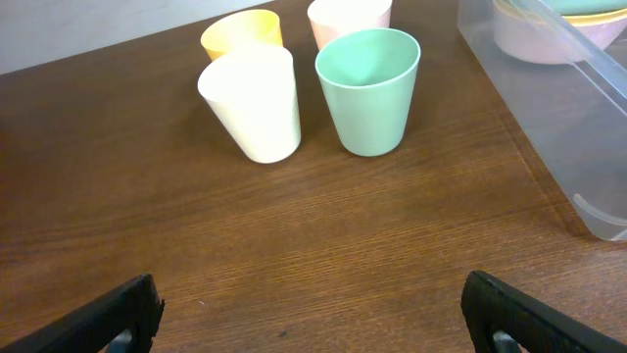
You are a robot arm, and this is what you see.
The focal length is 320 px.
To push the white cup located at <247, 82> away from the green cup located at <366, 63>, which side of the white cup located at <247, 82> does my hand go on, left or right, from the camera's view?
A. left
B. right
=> B. right
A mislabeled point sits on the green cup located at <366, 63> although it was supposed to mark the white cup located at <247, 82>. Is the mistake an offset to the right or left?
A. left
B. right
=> B. right
